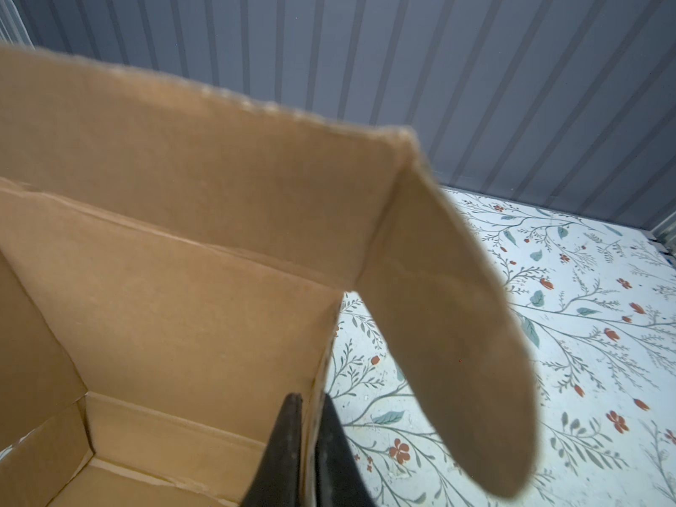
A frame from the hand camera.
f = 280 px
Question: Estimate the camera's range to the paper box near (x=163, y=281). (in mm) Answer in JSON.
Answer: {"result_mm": 95}

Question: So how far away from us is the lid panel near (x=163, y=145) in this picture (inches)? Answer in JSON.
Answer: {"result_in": 2.1}

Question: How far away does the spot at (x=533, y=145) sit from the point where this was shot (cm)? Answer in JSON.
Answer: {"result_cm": 49.1}

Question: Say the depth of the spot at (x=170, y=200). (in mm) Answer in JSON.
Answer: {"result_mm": 67}

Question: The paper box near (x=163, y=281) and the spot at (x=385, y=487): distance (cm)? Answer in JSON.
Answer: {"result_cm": 21.4}

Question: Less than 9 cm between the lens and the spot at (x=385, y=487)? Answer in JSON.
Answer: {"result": false}

